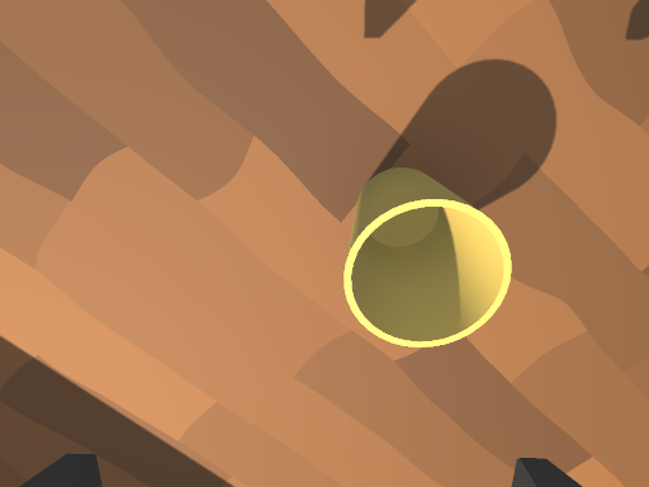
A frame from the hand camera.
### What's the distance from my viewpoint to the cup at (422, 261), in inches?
10.3 inches

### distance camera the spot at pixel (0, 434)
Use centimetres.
33.7 centimetres

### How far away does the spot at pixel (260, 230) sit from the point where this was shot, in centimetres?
27.9 centimetres

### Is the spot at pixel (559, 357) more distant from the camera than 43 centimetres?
nope

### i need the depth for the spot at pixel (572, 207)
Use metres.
0.275 metres

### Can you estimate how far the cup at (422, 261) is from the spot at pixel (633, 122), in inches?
5.0 inches

